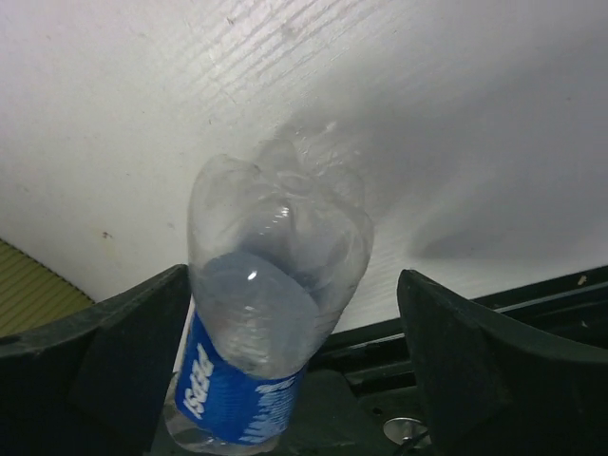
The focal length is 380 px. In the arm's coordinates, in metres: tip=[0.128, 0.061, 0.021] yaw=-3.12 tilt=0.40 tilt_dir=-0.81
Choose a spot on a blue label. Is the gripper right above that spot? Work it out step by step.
Blue label: at (243, 408)
Going straight down, the gripper lands at: (308, 242)
Gap right in the picture ≈ -0.011 m
Gap up in the picture ≈ -0.044 m
Picture right, in the arm's axes = (cos(yaw), sin(yaw)) = (cos(-3.12), sin(-3.12)) = (-1.000, -0.022)
Picture up, in the arm's axes = (-sin(yaw), cos(yaw)) = (0.022, -1.000)
Move = gap right * picture right + gap up * picture up = -0.011 * (-1.000, -0.022) + (-0.044) * (0.022, -1.000) = (0.010, 0.044) m
New position = tip + move = (0.128, 0.061) + (0.010, 0.044) = (0.138, 0.105) m
Length of the move = sqrt(0.010^2 + 0.044^2) = 0.045 m
Lined up (within 0.02 m)? 0.045 >= 0.02, so no
